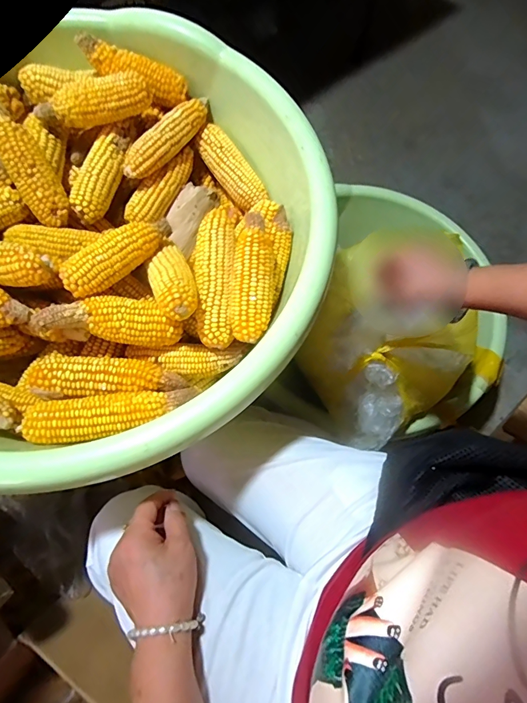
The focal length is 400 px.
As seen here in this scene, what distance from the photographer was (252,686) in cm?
32.0

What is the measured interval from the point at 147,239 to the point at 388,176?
1.11 m

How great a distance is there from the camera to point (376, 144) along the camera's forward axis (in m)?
1.29

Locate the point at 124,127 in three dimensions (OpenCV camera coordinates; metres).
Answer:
(-0.176, -0.284, 0.510)

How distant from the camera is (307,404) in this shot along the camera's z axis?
75.2cm

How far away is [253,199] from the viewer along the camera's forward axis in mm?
542

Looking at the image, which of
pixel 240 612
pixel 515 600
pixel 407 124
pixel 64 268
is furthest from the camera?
pixel 407 124

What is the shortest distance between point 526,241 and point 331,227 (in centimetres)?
110.7

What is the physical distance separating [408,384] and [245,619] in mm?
431

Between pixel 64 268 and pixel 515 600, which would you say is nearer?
pixel 515 600

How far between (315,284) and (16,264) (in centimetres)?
29.7

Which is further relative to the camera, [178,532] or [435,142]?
[435,142]

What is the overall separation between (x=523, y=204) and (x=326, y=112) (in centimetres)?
69.8

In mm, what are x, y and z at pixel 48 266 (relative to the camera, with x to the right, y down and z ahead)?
(-222, -88, 415)

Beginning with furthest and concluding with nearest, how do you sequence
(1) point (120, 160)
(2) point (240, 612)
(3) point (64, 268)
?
(1) point (120, 160) → (3) point (64, 268) → (2) point (240, 612)

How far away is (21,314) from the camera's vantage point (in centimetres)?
43.0

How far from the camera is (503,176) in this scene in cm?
128.1

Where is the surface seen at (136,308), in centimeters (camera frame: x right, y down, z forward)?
(-13.8, -4.7, 43.7)

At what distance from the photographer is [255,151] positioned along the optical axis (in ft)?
1.83

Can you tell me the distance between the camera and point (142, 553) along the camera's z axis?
1.138 feet

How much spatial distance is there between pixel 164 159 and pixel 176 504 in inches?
16.46

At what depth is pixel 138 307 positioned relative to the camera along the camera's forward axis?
1.439 ft

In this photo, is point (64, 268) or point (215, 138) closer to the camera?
point (64, 268)
